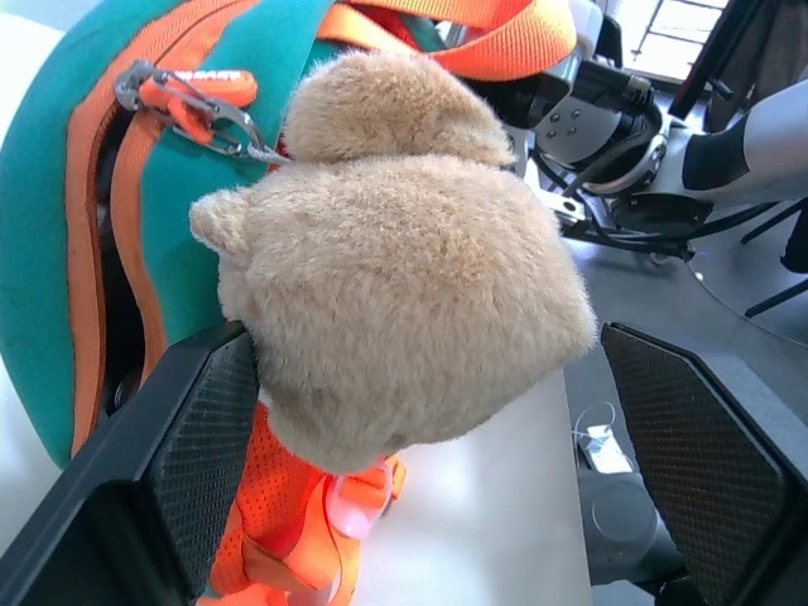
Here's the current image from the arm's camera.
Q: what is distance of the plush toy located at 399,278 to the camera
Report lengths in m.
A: 0.087 m
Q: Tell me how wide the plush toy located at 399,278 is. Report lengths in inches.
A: 2.5 in
